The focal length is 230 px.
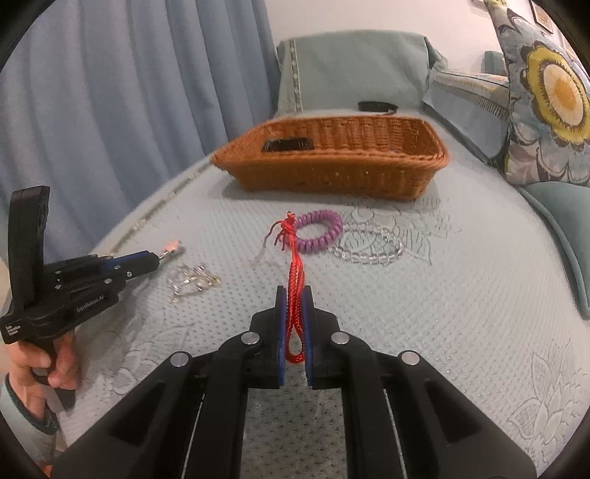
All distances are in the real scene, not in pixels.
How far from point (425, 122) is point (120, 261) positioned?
1.356 feet

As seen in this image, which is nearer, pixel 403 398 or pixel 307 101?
pixel 403 398

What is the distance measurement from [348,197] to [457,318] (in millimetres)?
177

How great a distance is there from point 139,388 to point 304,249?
0.166 m

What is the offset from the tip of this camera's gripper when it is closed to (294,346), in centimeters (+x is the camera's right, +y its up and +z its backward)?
(0.0, -3.2, -0.6)

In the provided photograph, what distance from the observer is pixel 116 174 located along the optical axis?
17.30 inches

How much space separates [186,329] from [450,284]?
0.690 ft

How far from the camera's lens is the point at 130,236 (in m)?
0.297

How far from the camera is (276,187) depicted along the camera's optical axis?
287 mm

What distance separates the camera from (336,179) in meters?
0.238

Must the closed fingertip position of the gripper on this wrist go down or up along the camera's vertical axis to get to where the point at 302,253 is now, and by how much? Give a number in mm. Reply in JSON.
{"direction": "up", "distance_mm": 24}

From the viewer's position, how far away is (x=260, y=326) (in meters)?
0.084

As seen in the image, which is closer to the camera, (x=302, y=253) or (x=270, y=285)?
(x=270, y=285)

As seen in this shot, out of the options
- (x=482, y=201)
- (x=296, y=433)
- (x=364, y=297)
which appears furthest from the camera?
(x=482, y=201)

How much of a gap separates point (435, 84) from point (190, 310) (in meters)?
1.133

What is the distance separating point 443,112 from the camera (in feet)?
1.932

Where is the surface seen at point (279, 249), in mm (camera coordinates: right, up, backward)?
(-13, -9, -207)

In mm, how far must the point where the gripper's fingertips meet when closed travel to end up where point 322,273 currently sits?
53

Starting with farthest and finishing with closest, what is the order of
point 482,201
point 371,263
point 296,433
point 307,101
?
point 307,101 → point 482,201 → point 371,263 → point 296,433

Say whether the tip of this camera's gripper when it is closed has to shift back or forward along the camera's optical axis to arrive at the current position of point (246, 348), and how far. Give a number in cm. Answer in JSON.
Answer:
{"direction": "back", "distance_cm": 5.8}

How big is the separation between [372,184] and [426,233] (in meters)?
0.077

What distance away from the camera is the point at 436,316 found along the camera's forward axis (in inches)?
5.04

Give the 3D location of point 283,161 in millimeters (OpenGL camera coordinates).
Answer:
(-11, 80, -226)

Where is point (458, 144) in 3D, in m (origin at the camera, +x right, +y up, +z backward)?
(0.403, 0.231, -0.414)

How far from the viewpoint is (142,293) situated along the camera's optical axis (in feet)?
0.632

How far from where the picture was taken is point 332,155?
8.08 inches

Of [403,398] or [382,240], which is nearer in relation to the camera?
[403,398]
